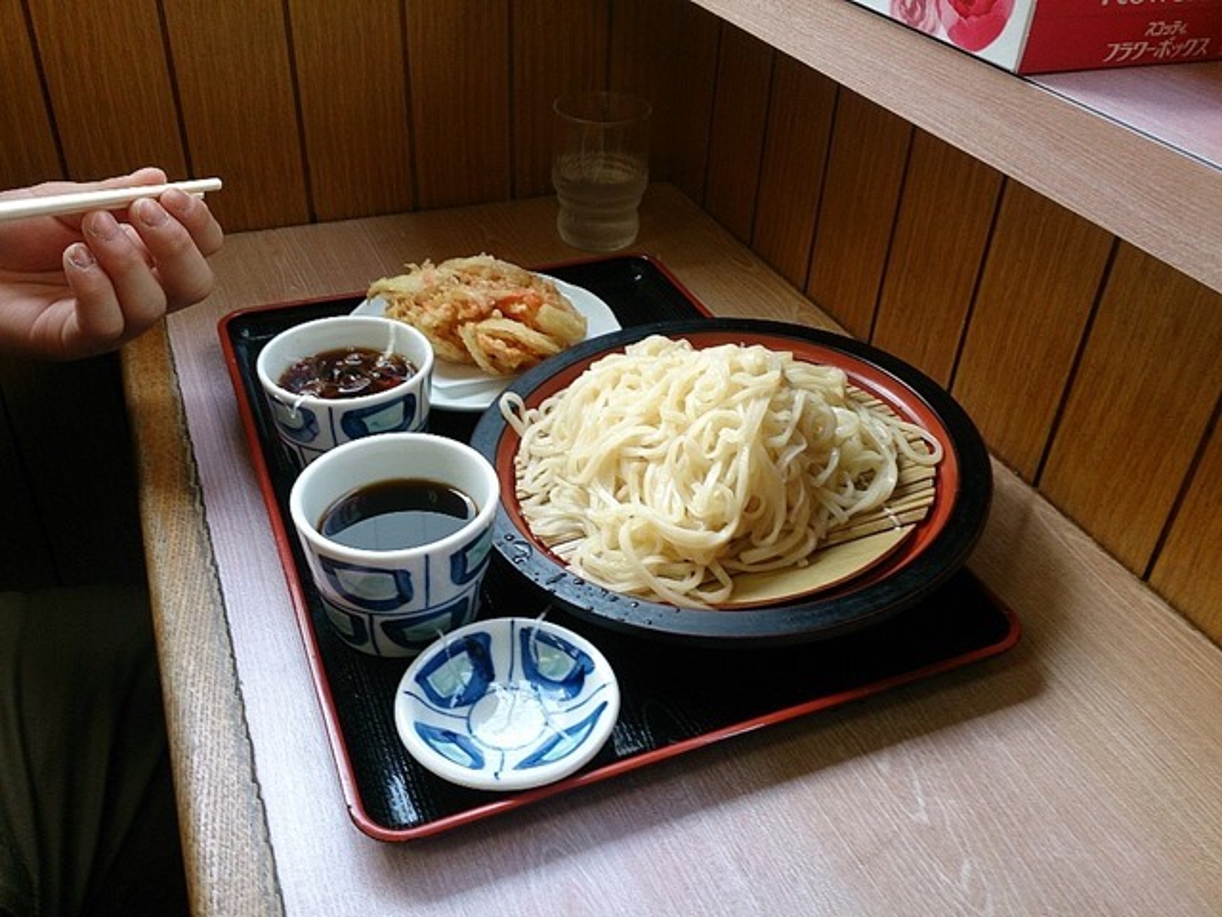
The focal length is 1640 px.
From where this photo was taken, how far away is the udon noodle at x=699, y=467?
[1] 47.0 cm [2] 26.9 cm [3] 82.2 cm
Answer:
3
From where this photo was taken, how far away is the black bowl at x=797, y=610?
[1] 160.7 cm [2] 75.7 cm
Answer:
2
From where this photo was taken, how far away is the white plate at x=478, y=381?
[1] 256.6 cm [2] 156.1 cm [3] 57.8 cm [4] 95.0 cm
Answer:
4
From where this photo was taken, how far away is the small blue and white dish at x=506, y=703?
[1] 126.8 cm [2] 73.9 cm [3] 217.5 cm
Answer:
2
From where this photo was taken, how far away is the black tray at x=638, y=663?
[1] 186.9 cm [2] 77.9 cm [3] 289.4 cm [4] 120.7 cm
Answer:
2
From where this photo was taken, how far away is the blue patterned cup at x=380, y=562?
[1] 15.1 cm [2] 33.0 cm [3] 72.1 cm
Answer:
3
